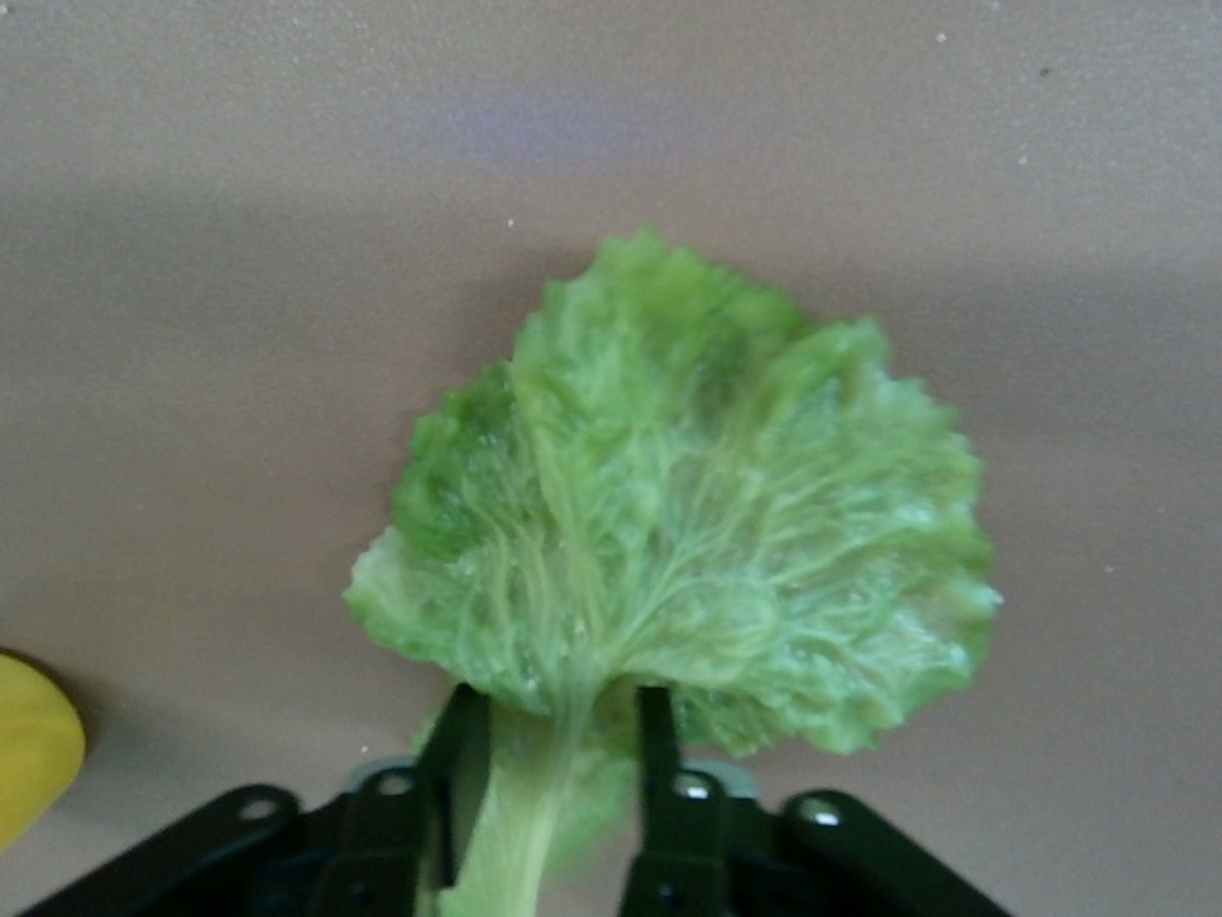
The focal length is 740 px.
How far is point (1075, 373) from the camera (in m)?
0.14
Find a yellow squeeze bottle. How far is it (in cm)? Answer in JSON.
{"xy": [31, 747], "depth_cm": 16.9}
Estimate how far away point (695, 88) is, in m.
0.12
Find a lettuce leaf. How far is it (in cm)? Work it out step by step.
Location: (688, 518)
Edge pixels: (413, 658), (929, 395)
Apparent size = √((929 − 413)² + (658 − 395)²) = 579 px
Real size ≈ 11.2 cm
Depth = focal length × real size ÷ apparent size = 740 × 11.2 ÷ 579 = 14.3 cm
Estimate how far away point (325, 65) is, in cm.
12.7
